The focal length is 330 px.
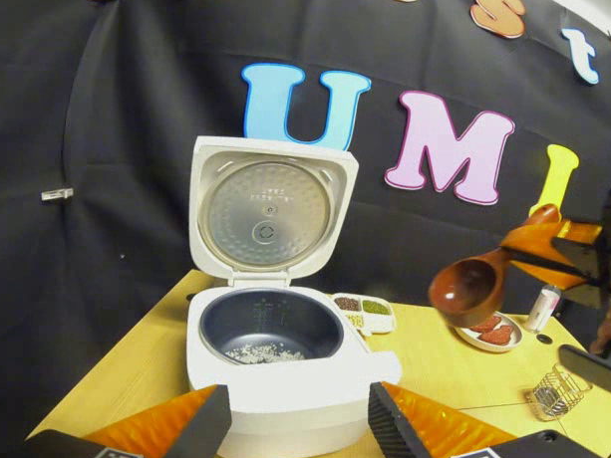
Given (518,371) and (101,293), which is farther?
(101,293)

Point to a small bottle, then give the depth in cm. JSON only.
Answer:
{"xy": [541, 308], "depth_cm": 66.6}

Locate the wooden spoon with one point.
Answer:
[468, 288]

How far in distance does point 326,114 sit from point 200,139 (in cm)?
44.3

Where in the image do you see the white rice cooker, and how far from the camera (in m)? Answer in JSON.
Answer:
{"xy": [294, 387], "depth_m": 0.269}

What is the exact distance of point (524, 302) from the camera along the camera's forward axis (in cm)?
80.3

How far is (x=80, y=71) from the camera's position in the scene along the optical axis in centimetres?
61.9

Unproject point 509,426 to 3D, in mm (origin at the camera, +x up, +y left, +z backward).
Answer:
(-370, -352, -352)

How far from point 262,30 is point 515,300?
1122 millimetres

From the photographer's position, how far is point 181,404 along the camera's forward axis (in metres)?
0.111

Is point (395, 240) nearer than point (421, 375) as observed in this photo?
No

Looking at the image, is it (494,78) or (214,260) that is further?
(494,78)

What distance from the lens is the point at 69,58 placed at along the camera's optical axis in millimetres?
569

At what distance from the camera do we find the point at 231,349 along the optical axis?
459mm

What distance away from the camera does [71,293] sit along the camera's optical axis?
778 millimetres

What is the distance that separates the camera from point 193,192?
1.305ft

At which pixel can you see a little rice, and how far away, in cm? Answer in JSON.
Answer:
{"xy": [264, 353], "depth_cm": 47.0}

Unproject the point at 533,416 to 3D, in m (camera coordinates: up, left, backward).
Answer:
(-0.377, -0.423, -0.366)

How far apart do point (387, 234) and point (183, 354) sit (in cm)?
60.1

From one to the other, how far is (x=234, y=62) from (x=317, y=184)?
1.668ft

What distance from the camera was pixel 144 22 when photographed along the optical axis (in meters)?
0.617

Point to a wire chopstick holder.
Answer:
(558, 389)
